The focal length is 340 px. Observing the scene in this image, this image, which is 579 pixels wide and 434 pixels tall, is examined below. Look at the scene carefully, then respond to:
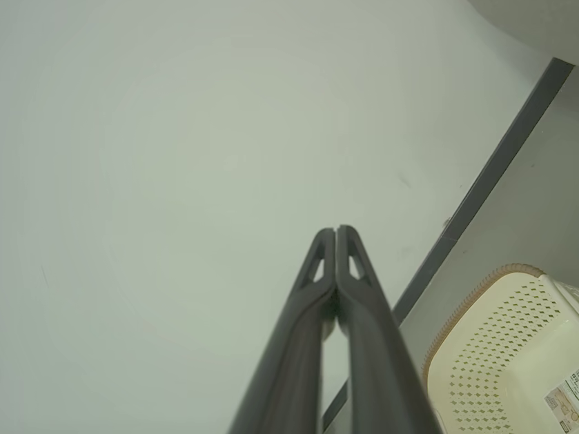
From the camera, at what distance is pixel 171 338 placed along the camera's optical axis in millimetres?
852

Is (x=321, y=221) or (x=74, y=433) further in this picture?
(x=74, y=433)

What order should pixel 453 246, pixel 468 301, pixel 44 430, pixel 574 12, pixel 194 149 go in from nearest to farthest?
1. pixel 574 12
2. pixel 468 301
3. pixel 194 149
4. pixel 453 246
5. pixel 44 430

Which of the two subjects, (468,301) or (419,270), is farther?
(419,270)

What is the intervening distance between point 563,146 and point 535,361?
0.338 metres

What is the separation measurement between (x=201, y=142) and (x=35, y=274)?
0.441m

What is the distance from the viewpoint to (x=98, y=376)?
0.933 meters

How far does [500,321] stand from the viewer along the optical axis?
1.494 ft

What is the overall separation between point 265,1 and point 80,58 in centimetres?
25.8

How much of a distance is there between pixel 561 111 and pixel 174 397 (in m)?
1.164

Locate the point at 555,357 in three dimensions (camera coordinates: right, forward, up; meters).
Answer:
(0.370, 0.431, -0.196)

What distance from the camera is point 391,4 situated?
450mm

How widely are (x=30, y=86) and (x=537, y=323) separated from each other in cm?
78.2

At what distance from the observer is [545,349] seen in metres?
0.449

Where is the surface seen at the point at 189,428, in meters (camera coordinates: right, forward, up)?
(-0.326, 1.125, -0.695)

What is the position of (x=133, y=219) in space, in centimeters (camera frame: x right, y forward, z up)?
(-27.5, 63.1, -0.4)

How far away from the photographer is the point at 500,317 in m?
0.452

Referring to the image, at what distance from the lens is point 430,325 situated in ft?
2.408

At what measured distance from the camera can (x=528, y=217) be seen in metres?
0.541

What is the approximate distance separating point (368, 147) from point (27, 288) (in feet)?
2.371

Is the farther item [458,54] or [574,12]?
[458,54]

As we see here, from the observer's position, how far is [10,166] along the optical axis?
0.555 metres

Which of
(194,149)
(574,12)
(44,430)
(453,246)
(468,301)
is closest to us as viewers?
(574,12)
